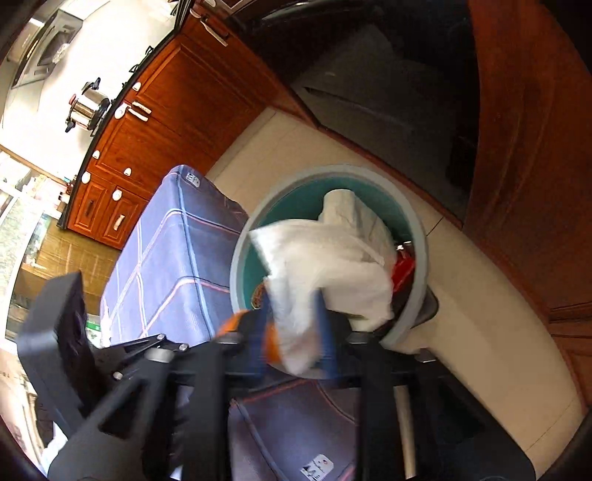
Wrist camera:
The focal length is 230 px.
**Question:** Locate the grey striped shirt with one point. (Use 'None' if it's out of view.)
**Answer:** None

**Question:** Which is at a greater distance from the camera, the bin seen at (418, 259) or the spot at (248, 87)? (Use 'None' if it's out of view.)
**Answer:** The spot at (248, 87)

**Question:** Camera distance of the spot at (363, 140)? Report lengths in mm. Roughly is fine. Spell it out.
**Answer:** Five hundred fifty-five millimetres

